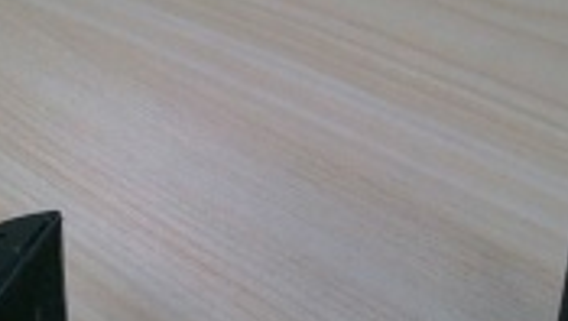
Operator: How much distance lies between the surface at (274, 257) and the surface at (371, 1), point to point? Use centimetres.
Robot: around 8.5cm
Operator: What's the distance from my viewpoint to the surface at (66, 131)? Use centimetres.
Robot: around 16.7cm
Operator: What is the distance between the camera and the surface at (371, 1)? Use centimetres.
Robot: around 19.4cm
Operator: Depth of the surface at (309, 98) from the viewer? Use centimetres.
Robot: around 17.1cm
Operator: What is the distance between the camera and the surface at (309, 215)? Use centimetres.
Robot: around 14.9cm
